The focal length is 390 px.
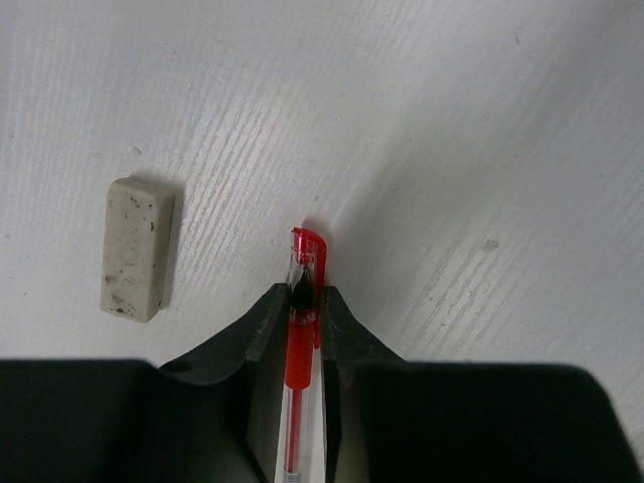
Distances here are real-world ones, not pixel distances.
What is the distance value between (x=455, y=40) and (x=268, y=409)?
11.3 cm

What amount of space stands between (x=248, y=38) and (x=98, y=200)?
0.082 m

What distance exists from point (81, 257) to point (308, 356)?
10.0cm

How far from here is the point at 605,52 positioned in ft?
0.359

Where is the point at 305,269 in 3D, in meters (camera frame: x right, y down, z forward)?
(-0.004, 0.008, 0.140)

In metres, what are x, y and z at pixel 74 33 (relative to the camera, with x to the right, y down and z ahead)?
(-0.080, -0.071, 0.128)

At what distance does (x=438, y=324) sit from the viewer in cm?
14.5

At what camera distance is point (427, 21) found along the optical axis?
11.3 cm

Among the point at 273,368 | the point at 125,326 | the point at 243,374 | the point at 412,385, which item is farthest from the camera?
the point at 125,326

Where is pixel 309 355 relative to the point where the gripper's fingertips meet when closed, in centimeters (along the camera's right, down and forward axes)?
(0.2, 2.5, 0.2)

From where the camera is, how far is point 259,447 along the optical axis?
7.9 cm

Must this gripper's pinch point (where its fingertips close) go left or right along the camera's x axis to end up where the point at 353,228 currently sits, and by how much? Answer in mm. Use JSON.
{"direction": "right", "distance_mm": 18}

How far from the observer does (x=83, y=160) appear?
0.143 metres

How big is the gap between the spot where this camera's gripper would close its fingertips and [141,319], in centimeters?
6.4

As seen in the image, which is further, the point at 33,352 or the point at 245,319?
the point at 33,352

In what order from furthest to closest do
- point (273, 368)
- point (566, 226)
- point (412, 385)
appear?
point (566, 226), point (273, 368), point (412, 385)

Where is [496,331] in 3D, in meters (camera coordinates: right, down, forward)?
(0.065, 0.031, 0.143)

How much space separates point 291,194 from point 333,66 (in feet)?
0.141

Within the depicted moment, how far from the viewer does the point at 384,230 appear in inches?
5.35

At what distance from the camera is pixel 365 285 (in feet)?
0.472

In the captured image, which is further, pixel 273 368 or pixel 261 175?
pixel 261 175

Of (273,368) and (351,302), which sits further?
(351,302)

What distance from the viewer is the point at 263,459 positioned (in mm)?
86

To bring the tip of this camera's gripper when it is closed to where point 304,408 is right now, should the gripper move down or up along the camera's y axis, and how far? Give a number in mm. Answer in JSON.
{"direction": "down", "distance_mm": 51}

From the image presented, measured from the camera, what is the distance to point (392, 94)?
0.397 ft

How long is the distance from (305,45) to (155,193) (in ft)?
0.228

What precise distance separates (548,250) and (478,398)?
0.386 ft
